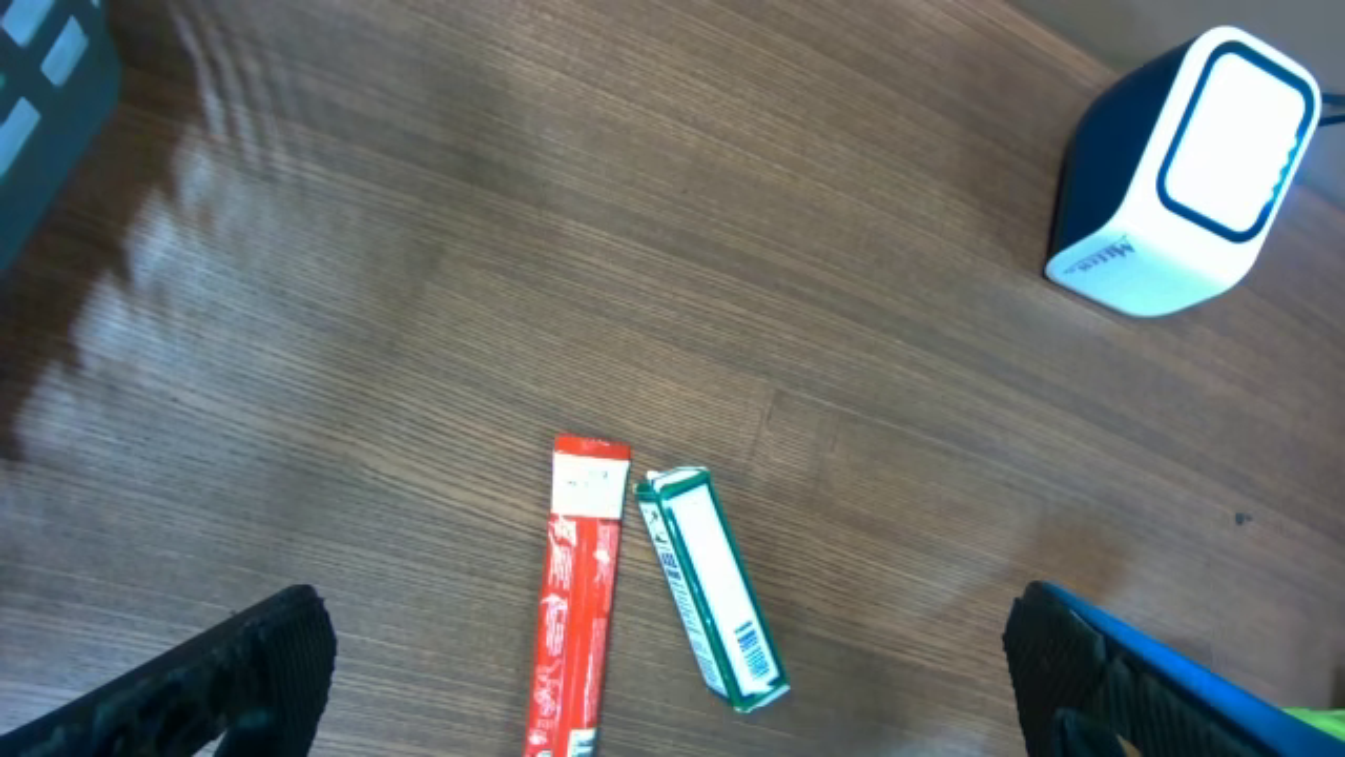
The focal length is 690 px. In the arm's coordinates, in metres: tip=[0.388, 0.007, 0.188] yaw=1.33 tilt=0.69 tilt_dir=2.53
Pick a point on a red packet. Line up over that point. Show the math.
Red packet: at (591, 461)
Going straight down, the gripper lands at: (533, 541)
Gap right in the picture ≈ 0.022 m
Gap up in the picture ≈ 0.033 m
Picture right, in the arm's axes = (cos(yaw), sin(yaw)) = (cos(1.33), sin(1.33)) = (0.238, 0.971)
Picture up, in the arm's axes = (-sin(yaw), cos(yaw)) = (-0.971, 0.238)
Move = gap right × picture right + gap up × picture up = 0.022 × (0.238, 0.971) + 0.033 × (-0.971, 0.238) = (-0.027, 0.029) m
Goal = tip + move = (0.388, 0.007) + (-0.027, 0.029) = (0.361, 0.036) m
Distance to move = √((-0.027)² + 0.029²) = 0.040 m
Lined up already (within 0.02 m)? 0.040 ≥ 0.02, so no
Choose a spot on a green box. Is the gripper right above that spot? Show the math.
Green box: at (679, 503)
Going straight down, the gripper lands at: (533, 541)
Gap right in the picture ≈ 0.053 m
Gap up in the picture ≈ 0.016 m
Picture right, in the arm's axes = (cos(yaw), sin(yaw)) = (cos(1.33), sin(1.33)) = (0.238, 0.971)
Picture up, in the arm's axes = (-sin(yaw), cos(yaw)) = (-0.971, 0.238)
Move = gap right × picture right + gap up × picture up = 0.053 × (0.238, 0.971) + 0.016 × (-0.971, 0.238) = (-0.003, 0.055) m
Goal = tip + move = (0.388, 0.007) + (-0.003, 0.055) = (0.385, 0.062) m
Distance to move = √((-0.003)² + 0.055²) = 0.055 m
Lined up (within 0.02 m)? 0.055 ≥ 0.02, so no
